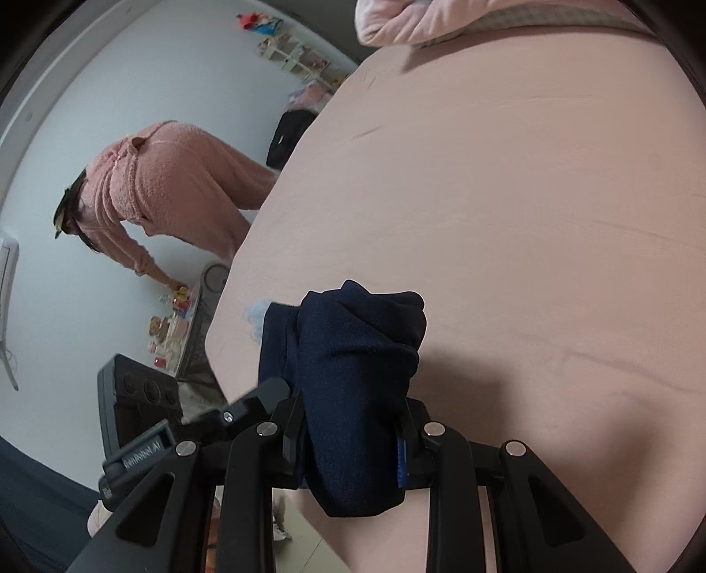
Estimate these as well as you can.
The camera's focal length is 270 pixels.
> Depth reading at the spot at pixel 447,266? (in mm) Just the number.
229
> Depth reading at the spot at pixel 413,163? (in mm) Just the number.
317
> Depth reading at the spot at pixel 144,344? (in mm) Just the number.
1580
> Depth reading at the spot at pixel 424,277? (in mm) Just the number.
243
> Depth reading at the spot at pixel 522,326? (in mm) Just the number.
163
